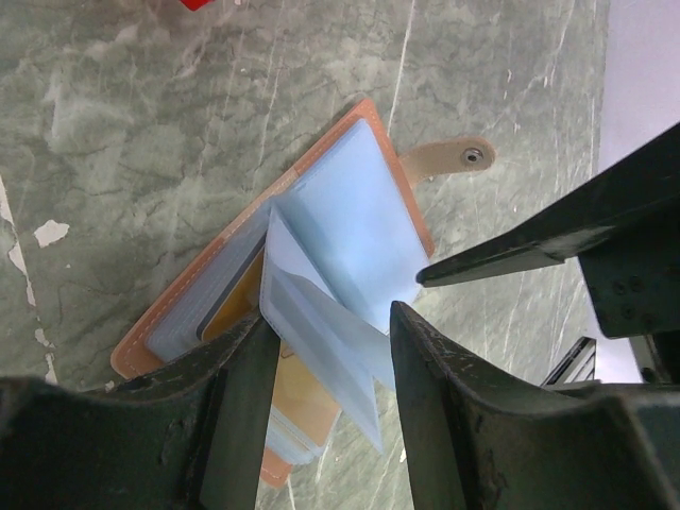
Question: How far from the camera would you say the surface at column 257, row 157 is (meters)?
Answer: Looks like 0.169 meters.

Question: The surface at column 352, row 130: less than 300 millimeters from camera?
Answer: Yes

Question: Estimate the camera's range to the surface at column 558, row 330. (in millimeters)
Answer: The camera is 488 millimeters from the surface at column 558, row 330.

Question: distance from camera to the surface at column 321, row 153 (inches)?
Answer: The depth is 7.5 inches.

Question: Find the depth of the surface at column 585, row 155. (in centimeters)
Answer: The depth is 48.3 centimeters.

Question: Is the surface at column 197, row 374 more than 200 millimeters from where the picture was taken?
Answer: No

